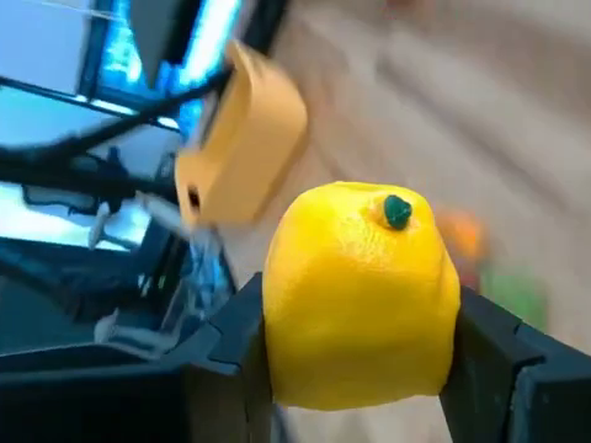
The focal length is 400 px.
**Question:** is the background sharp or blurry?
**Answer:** blurry

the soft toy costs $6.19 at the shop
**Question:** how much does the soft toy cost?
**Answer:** $6.19

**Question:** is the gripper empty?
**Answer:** no, it's holding something yellow.

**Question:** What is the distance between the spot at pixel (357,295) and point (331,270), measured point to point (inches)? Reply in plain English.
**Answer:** About 0.3 in, straight-line.

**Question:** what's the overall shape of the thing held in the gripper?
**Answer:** roundish, a bit lumpy

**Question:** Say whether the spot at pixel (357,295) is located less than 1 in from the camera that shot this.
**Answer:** No

